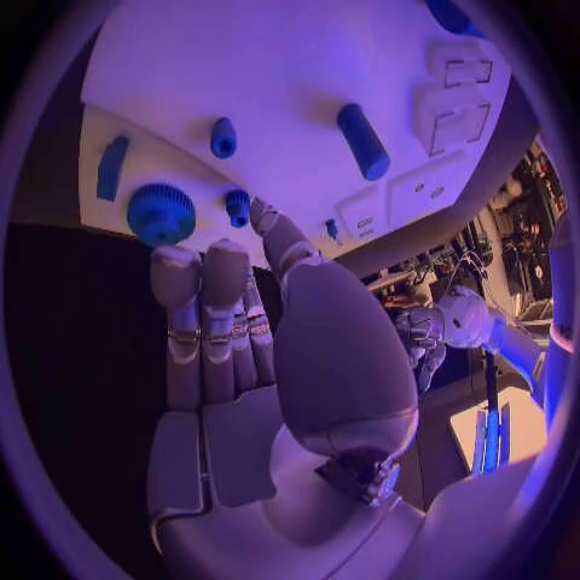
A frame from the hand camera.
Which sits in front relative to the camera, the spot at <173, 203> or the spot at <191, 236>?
The spot at <173, 203>
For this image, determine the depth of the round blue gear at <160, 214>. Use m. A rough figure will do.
Roughly 0.10 m
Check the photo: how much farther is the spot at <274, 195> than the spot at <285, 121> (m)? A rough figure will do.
Roughly 0.06 m
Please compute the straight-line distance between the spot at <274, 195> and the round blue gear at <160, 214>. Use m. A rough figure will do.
Roughly 0.10 m
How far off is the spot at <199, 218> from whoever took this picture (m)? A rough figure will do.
Roughly 0.14 m
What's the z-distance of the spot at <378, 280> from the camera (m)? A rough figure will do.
Roughly 1.44 m
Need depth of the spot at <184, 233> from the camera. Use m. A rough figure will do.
Roughly 0.13 m
